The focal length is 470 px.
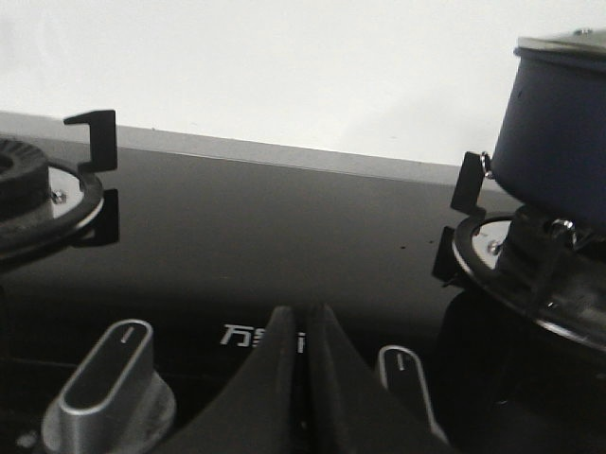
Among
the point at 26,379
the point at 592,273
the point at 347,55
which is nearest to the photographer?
the point at 26,379

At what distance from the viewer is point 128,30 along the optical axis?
515mm

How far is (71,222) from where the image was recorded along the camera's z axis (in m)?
0.313

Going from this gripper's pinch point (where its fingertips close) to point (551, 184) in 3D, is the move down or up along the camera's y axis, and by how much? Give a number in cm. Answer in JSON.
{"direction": "up", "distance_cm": 4.6}

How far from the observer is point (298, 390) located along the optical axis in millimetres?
109

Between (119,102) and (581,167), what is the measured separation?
479mm

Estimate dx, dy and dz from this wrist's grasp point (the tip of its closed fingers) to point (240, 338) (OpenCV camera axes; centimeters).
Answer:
(-3.2, 3.3, 12.1)

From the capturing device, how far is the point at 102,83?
0.538m

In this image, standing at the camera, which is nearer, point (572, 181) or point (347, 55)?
point (572, 181)

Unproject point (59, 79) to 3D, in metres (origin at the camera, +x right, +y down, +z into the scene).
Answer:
(-0.279, -0.147, 0.538)

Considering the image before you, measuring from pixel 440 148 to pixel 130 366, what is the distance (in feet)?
1.600

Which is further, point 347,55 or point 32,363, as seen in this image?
point 347,55

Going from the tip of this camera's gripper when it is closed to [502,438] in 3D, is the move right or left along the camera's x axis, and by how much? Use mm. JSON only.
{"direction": "right", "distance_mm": 86}

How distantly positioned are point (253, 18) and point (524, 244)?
36.4 cm

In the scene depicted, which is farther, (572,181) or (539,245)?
(539,245)

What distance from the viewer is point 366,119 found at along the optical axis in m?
0.554

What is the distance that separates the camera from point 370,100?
54.5 centimetres

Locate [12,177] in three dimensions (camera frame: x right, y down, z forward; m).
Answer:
(-0.183, -0.020, 0.297)

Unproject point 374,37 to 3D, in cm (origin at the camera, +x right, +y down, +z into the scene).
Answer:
(7.8, -18.9, 51.8)

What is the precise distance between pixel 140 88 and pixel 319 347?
51.5 cm

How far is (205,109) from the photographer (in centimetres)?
54.9

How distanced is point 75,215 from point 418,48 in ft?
1.289

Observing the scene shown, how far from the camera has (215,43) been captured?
1.705 feet

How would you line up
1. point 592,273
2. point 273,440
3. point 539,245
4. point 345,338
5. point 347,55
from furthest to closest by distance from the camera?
point 347,55
point 539,245
point 592,273
point 345,338
point 273,440

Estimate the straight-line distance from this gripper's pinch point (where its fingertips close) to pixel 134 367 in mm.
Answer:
70

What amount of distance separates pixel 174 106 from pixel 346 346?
506 mm

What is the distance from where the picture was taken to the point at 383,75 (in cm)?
53.3
